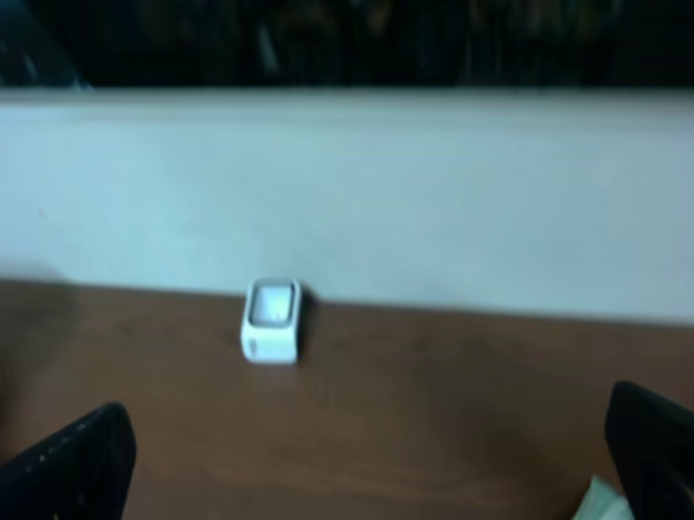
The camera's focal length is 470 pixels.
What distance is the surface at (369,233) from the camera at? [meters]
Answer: About 0.783 meters.
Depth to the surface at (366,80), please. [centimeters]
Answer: About 66.6 centimeters.
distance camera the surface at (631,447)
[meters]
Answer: About 0.082 meters.
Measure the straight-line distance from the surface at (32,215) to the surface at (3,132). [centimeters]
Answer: About 16.5 centimeters.
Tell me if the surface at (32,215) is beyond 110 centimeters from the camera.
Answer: Nope.
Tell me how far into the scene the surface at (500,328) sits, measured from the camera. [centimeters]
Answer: About 82.2 centimeters.
